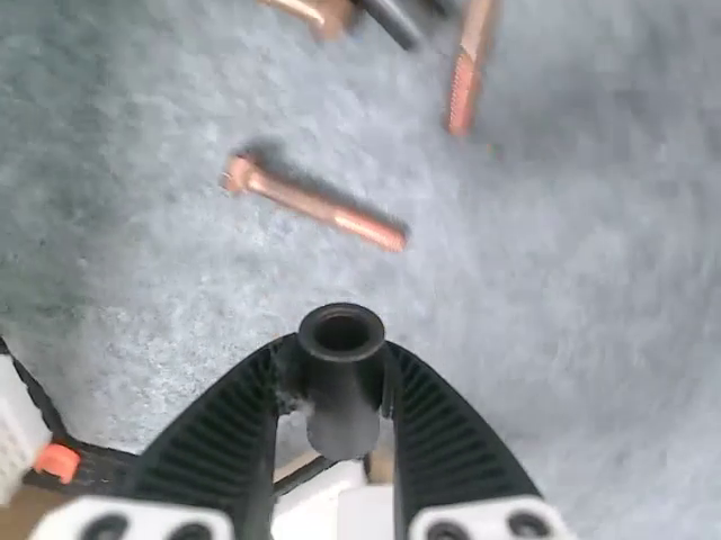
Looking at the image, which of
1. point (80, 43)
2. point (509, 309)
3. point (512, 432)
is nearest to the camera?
point (80, 43)

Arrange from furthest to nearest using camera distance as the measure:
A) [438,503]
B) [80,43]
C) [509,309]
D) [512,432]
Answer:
[512,432]
[509,309]
[80,43]
[438,503]

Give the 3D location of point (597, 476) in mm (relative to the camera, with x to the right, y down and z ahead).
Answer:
(120, 109, 270)

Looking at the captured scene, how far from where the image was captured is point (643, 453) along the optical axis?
263 millimetres

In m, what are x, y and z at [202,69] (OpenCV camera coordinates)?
(-0.061, -0.073, 0.186)

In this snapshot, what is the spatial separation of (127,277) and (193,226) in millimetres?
40

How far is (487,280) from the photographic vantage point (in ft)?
0.727

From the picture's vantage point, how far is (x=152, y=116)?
0.632ft

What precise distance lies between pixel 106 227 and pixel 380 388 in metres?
0.152

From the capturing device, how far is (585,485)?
273mm

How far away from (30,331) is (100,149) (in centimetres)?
9.7

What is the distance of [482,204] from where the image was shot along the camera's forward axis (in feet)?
0.679

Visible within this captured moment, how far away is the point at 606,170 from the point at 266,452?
0.558ft

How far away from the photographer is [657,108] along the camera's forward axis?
19.0 cm

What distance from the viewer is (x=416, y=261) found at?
0.218 metres

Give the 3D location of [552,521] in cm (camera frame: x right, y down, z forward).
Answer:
(2.7, 3.7, 7.5)

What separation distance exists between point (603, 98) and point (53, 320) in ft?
0.817

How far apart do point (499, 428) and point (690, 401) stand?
9.3cm

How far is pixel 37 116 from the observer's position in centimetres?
19.3

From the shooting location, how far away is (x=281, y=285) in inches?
8.80

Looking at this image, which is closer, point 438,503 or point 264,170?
point 438,503

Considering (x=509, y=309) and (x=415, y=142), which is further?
(x=509, y=309)

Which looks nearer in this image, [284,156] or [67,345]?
[284,156]
